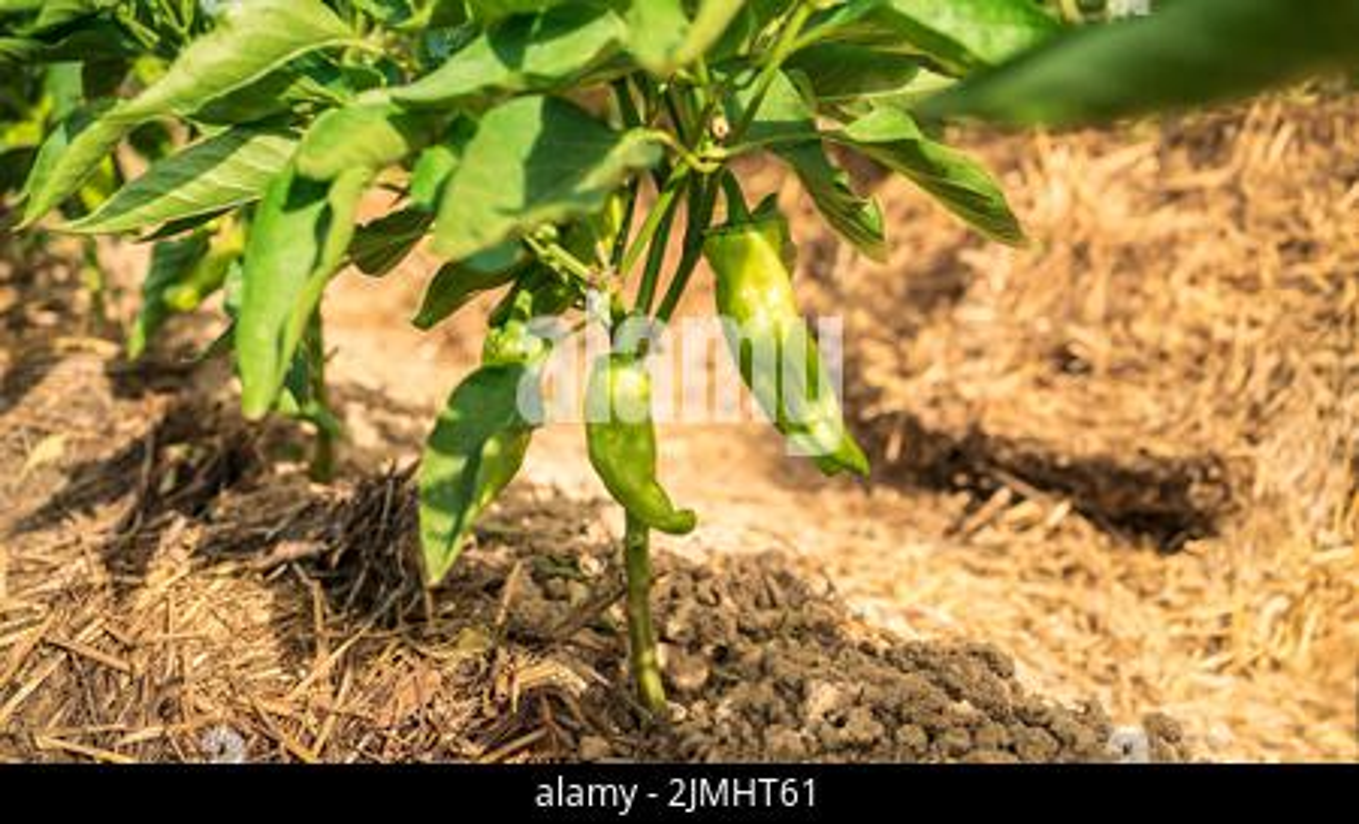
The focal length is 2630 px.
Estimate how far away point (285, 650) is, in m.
1.210
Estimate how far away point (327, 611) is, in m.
1.231
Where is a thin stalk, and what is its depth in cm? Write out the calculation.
Position in the image: (641, 617)
Edges: (632, 517), (650, 710)
Span in the image = √((650 − 632)² + (710 − 517)²) = 194 px
Actual span ≈ 8.3 cm
Depth = focal length × actual span / span in the image = 2630 × 8.3 / 194 = 112.5 cm
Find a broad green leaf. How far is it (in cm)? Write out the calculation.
Position in the image: (288, 273)
Edges: (246, 415), (321, 182)
Span in the image = √((321 − 246)² + (415 − 182)²) = 245 px
Actual span ≈ 8.6 cm
Depth = focal length × actual span / span in the image = 2630 × 8.6 / 245 = 92.3 cm
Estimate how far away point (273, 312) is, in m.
0.923
